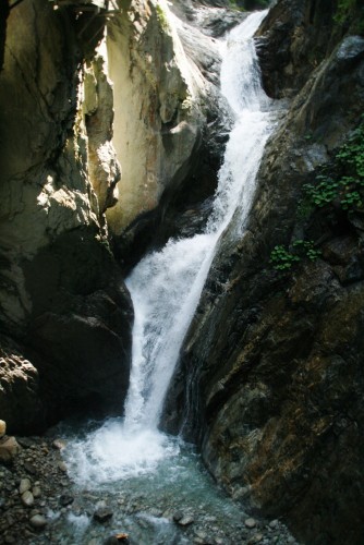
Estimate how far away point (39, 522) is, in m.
5.777
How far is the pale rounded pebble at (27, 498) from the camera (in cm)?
609.4
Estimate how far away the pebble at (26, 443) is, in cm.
728.5
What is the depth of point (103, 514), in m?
6.000
